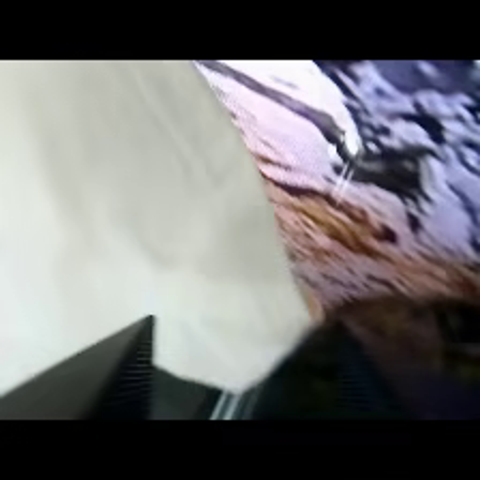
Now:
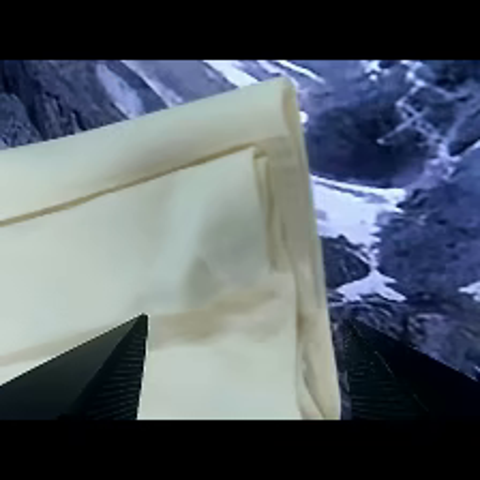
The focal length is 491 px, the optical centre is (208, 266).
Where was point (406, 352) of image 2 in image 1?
on the gripper
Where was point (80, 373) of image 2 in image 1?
on the gripper
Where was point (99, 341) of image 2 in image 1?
on the gripper
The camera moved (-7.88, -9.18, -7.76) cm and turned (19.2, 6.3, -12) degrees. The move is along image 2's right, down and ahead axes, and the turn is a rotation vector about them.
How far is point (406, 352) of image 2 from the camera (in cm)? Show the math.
Same point in image 1: it moves with the camera, so can't triangulate
Estimated depth ≈ 14.2 cm
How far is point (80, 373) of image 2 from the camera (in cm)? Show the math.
Same point in image 1: it moves with the camera, so can't triangulate
Estimated depth ≈ 13.0 cm
